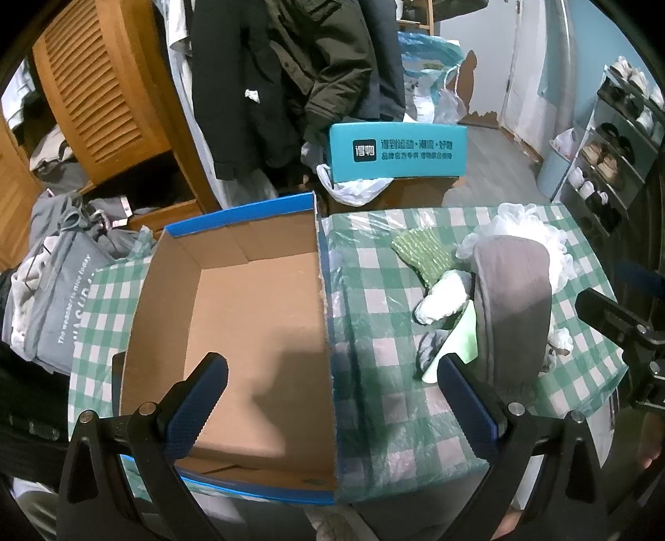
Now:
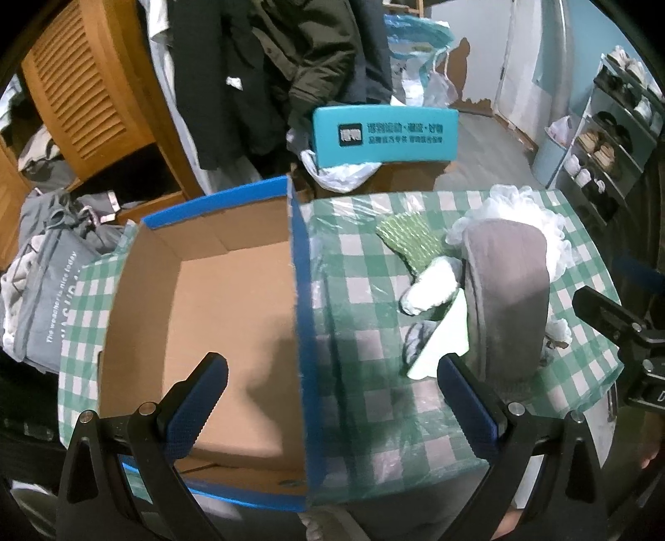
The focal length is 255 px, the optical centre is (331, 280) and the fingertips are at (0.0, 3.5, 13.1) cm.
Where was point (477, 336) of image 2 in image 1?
[486, 343]
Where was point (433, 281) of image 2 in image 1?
[444, 292]
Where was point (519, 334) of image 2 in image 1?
[523, 341]
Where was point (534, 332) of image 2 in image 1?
[537, 340]
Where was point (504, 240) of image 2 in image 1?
[510, 255]
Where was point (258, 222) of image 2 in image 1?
[280, 232]
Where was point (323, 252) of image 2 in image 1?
[342, 265]
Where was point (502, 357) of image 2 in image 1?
[507, 362]
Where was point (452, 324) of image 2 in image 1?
[463, 333]
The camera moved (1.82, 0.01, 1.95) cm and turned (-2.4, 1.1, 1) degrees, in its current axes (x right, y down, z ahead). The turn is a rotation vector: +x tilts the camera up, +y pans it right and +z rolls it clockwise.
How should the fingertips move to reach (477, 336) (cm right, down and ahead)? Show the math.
Match in image 1: (486, 343)
Lens distortion: too large to triangulate
Depth ≈ 22.2 cm
Right of the camera ≈ 14.7 cm
Down from the camera ≈ 5.6 cm
From the fingertips = (right, down, depth) - fingertips = (14.7, 5.6, 22.2) - (0.0, 3.5, 13.1) = (14.7, 2.1, 9.1) cm
Would the fingertips close on that exact spot? no
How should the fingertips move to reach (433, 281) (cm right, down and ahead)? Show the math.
Match in image 1: (444, 292)
Lens distortion: small
Corrected for the turn = (444, 292) rotated by (2.4, -1.1, -1) degrees = (438, 279)
Parallax in x = 438 - 433 = 5 px, too small to triangulate
Depth ≈ 27.9 cm
Right of the camera ≈ 11.8 cm
Down from the camera ≈ 0.1 cm
From the fingertips = (right, down, depth) - fingertips = (11.8, 0.1, 27.9) - (0.0, 3.5, 13.1) = (11.8, -3.4, 14.8) cm
Would the fingertips close on that exact spot? no
